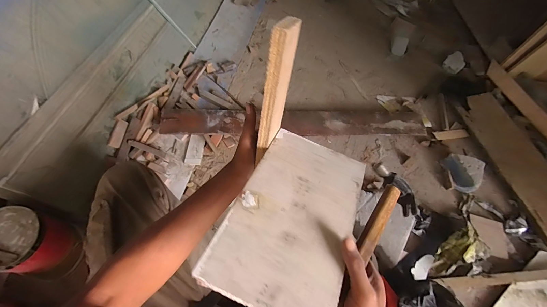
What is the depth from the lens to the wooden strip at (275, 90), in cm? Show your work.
Edges: (288, 16), (257, 164)
True size across the view ≈ 21.2 cm
Size in pixels = √((288 − 257)² + (164 − 16)²) = 151 px
Focal length ≈ 240 px
Distance = focal length × true size ÷ size in pixels = 240 × 21.2 ÷ 151 = 33.7 cm
